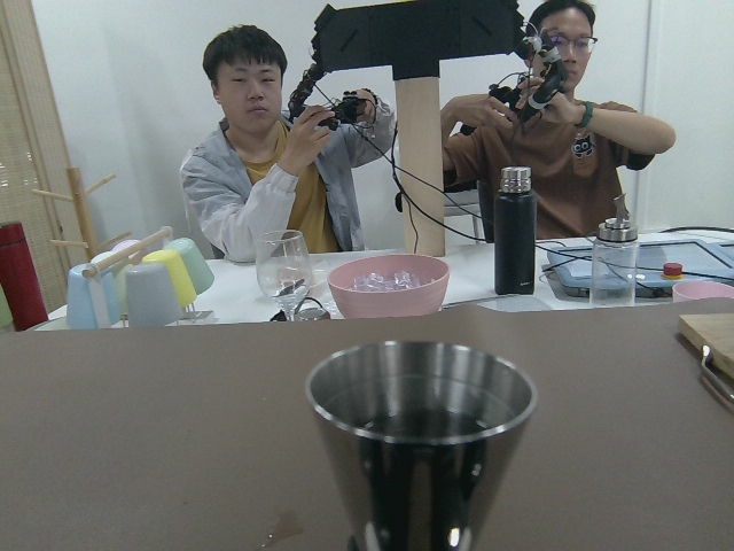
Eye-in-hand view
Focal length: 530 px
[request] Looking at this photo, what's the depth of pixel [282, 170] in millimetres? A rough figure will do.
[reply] approximately 1243 millimeters
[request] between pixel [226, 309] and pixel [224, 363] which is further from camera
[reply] pixel [226, 309]
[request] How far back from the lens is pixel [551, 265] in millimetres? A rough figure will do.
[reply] approximately 1073 millimeters
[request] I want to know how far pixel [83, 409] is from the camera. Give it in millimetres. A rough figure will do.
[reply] approximately 506 millimeters
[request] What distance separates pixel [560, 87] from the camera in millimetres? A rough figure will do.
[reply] approximately 1181 millimeters
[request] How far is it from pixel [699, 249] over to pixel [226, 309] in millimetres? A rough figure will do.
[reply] approximately 909 millimeters
